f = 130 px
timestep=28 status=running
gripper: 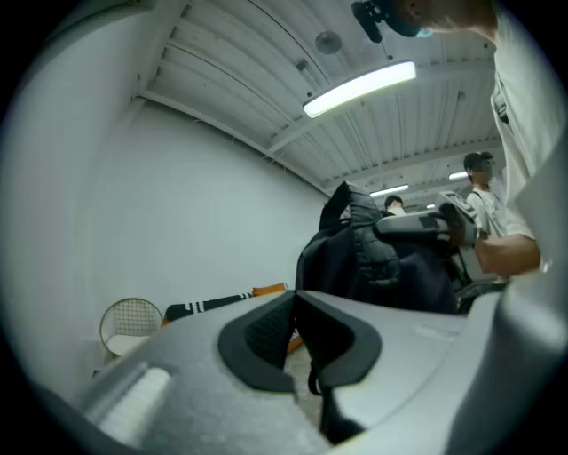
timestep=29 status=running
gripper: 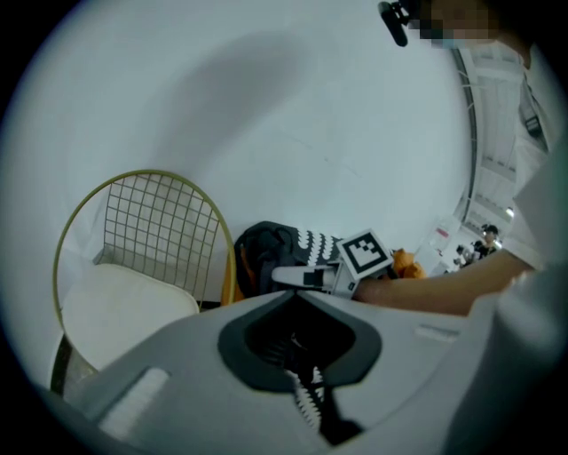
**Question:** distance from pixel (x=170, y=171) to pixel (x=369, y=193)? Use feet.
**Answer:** 2.7ft

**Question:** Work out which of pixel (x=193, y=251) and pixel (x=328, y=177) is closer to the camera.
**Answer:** Pixel (x=193, y=251)

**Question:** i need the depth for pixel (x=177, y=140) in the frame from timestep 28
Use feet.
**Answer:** 4.0ft

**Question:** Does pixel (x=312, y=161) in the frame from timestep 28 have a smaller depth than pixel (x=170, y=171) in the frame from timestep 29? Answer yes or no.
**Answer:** No

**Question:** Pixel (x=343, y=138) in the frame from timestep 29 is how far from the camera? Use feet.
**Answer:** 1.4ft

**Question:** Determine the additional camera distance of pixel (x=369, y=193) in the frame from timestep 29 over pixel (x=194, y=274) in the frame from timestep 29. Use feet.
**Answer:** 0.5ft

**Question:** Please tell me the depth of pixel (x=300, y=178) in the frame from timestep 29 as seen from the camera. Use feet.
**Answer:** 1.5ft

